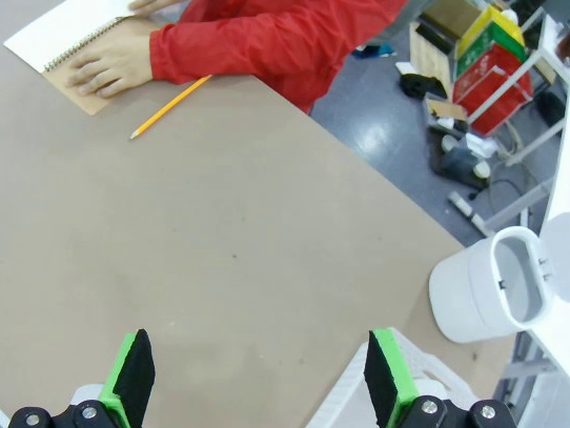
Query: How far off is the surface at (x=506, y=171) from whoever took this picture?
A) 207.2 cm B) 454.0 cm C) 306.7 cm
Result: A
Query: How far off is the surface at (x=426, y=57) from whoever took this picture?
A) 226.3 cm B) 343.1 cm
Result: A
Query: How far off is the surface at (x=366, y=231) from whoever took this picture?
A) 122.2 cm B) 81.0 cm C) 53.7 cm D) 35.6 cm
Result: C
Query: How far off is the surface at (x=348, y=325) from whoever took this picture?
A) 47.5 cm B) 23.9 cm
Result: A
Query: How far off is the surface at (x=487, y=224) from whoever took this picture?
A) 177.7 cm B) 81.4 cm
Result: A
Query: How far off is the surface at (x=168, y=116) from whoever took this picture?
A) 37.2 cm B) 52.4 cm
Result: B
